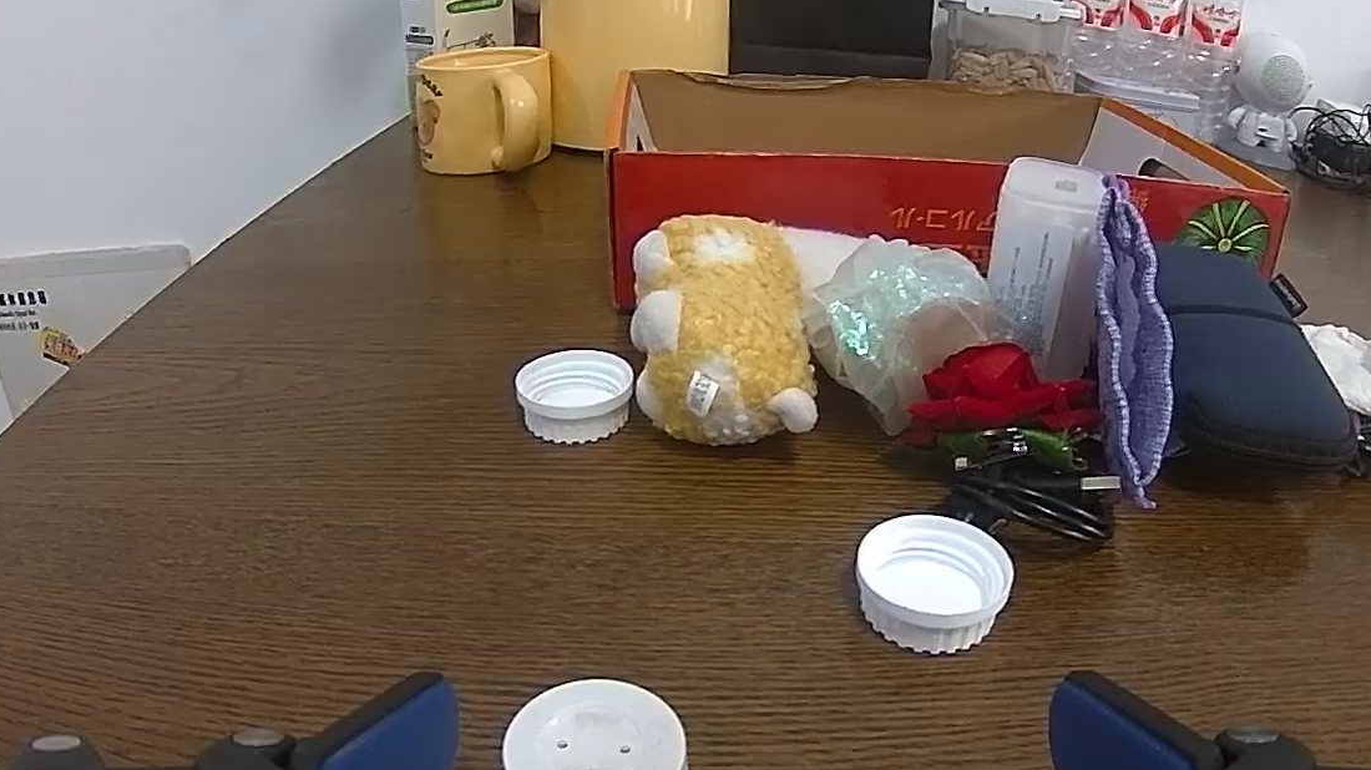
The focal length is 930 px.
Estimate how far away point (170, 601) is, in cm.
23.2
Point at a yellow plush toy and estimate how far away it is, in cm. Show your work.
Location: (727, 330)
Edges: (629, 333), (805, 327)
Apparent size = √((805 - 629)² + (333 - 327)²) = 176 px
Real size ≈ 5.6 cm
Depth = focal length · real size / apparent size = 930 · 5.6 / 176 = 29.6 cm
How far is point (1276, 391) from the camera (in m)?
0.282
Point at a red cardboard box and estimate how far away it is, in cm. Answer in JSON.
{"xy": [889, 206], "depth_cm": 37.7}
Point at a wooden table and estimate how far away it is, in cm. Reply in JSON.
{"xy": [266, 492], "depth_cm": 28.0}
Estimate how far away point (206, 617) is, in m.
0.228
